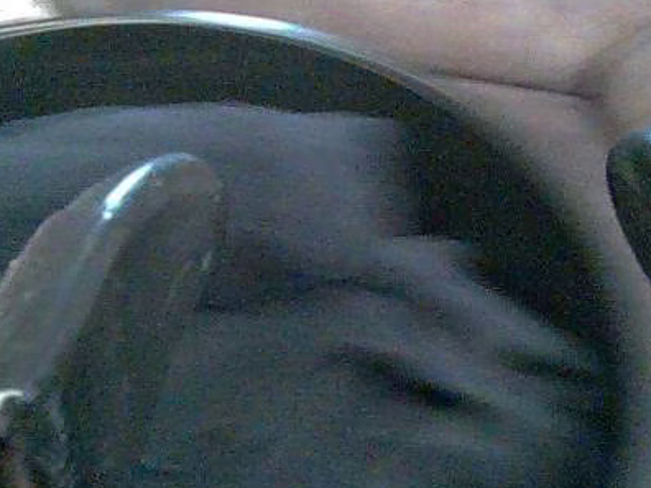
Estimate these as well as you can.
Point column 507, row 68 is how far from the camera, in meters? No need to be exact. Around 0.93 m
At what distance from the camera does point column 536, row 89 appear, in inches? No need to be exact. Around 37 in
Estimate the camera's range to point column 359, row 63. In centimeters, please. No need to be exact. Around 31 cm
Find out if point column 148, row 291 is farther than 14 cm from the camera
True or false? False
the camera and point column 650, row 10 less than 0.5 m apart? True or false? False
